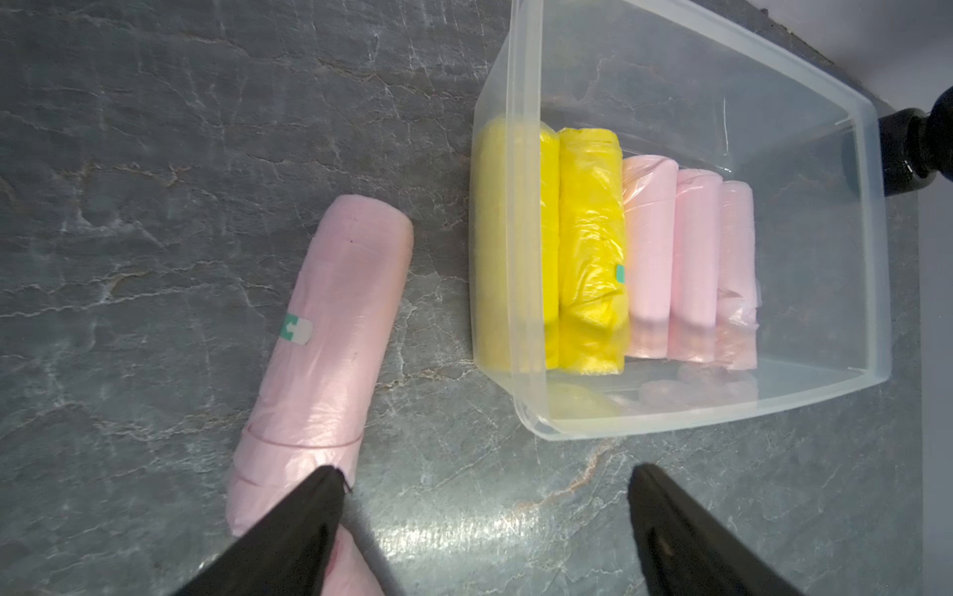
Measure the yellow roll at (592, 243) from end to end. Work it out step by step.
Actual size: about 13.8 cm
Edges: (592, 128), (593, 374)
Size in pixels = sqrt((593 - 592)^2 + (374 - 128)^2) = 246 px
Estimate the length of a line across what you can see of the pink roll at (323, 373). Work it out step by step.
Actual size: about 4.6 cm
Edges: (272, 355), (372, 391)
Size in pixels = sqrt((372 - 272)^2 + (391 - 355)^2) = 106 px
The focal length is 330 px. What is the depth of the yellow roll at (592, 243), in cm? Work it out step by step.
Depth = focal length * actual size / size in pixels = 330 * 13.8 / 246 = 18.5 cm
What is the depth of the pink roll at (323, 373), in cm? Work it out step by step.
Depth = focal length * actual size / size in pixels = 330 * 4.6 / 106 = 14.3 cm
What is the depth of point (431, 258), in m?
0.213
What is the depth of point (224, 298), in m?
0.170
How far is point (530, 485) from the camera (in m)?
0.233
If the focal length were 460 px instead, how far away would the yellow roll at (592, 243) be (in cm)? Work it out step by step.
Depth = focal length * actual size / size in pixels = 460 * 13.8 / 246 = 25.8 cm
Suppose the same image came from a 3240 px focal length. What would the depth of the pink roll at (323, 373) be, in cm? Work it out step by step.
Depth = focal length * actual size / size in pixels = 3240 * 4.6 / 106 = 140.6 cm
